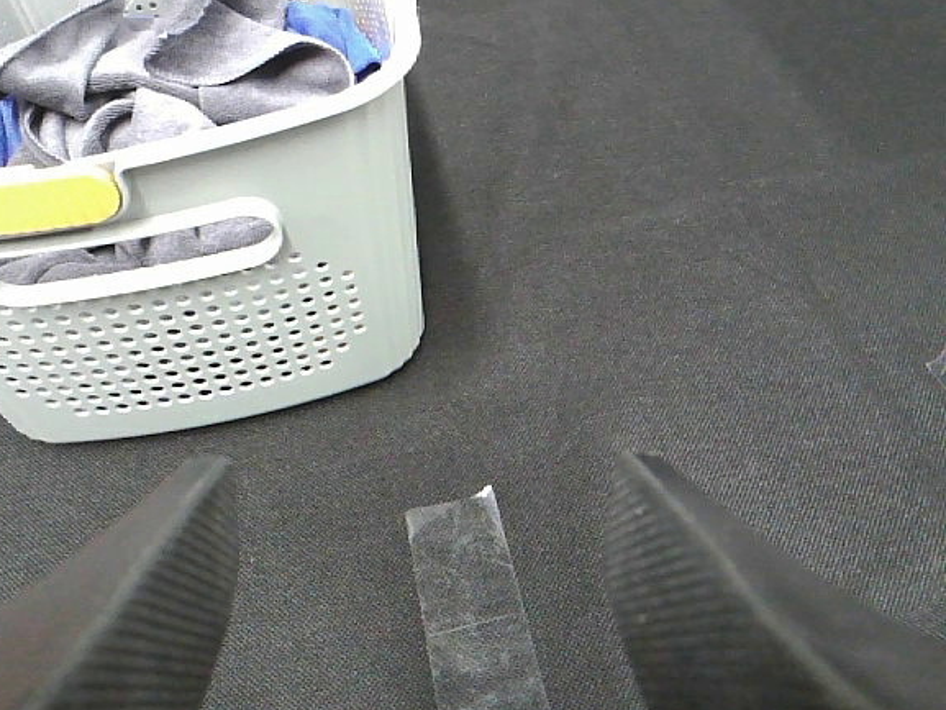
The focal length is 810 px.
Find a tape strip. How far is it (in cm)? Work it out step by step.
Location: (474, 607)
Edge pixels: (425, 630), (523, 607)
Size in the image = √((523 - 425)² + (630 - 607)²) = 101 px
Physical size ≈ 4.3 cm
Distance from the camera = focal length × physical size / size in the image = 810 × 4.3 / 101 = 34.5 cm
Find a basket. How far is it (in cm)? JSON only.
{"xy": [227, 338], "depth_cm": 37.6}
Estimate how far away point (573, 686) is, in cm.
33.2
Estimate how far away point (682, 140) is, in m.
0.55
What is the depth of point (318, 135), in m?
0.30
